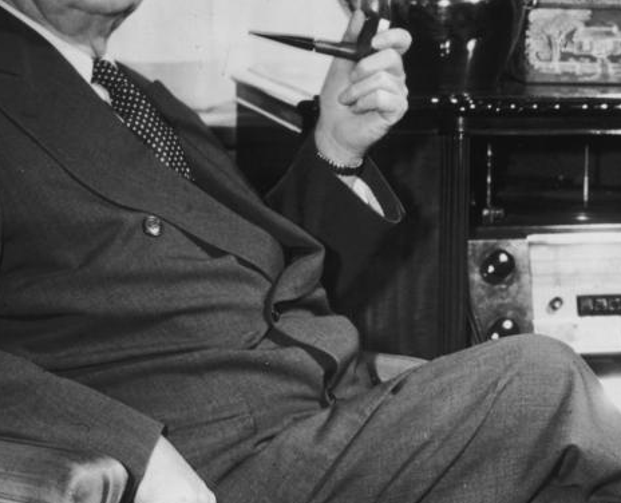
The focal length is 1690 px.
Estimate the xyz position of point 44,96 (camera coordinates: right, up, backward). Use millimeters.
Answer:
(-332, 193, -2127)

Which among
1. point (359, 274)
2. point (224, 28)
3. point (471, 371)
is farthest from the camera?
point (224, 28)

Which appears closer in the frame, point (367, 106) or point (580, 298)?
point (367, 106)

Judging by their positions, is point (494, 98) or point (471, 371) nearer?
point (471, 371)

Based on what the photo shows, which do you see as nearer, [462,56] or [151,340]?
[151,340]

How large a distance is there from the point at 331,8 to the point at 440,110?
28.6 inches

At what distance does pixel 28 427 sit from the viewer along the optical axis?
1.80 metres

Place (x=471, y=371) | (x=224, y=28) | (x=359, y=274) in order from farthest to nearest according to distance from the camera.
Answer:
(x=224, y=28) → (x=359, y=274) → (x=471, y=371)

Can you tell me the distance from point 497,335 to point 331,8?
843 mm

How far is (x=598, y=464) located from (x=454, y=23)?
930 mm

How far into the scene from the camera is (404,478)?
75.2 inches

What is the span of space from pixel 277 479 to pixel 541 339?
13.7 inches

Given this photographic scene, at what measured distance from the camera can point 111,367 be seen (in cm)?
206

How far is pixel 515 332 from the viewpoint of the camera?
106 inches

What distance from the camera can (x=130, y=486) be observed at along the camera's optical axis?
5.74 feet

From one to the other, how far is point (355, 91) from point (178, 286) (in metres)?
0.36

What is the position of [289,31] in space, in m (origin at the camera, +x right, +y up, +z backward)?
(-0.04, 0.42, -3.21)

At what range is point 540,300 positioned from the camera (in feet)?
8.88

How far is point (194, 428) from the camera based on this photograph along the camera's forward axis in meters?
2.02

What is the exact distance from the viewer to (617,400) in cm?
257

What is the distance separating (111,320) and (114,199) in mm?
149

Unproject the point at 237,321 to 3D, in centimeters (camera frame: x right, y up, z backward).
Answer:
(-9, -9, -213)

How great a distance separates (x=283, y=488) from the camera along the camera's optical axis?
193 centimetres
